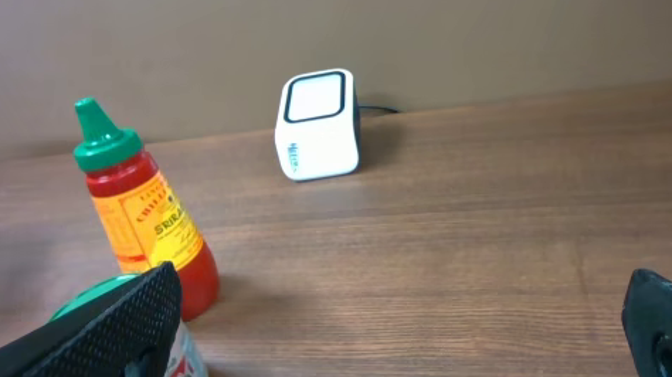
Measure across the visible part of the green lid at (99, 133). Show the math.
True span ≈ 4.5 cm
Edges: (83, 99), (114, 163)
Span in the image = √((114 − 83)² + (163 − 99)²) = 71 px
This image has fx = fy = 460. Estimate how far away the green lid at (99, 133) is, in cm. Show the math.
Depth = focal length × true span ÷ span in the image = 460 × 4.5 ÷ 71 = 29.2 cm
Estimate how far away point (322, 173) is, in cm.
51.7
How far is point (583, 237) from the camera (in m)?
0.363
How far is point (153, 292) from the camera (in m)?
0.085
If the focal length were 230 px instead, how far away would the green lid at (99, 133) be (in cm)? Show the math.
Depth = focal length × true span ÷ span in the image = 230 × 4.5 ÷ 71 = 14.6 cm
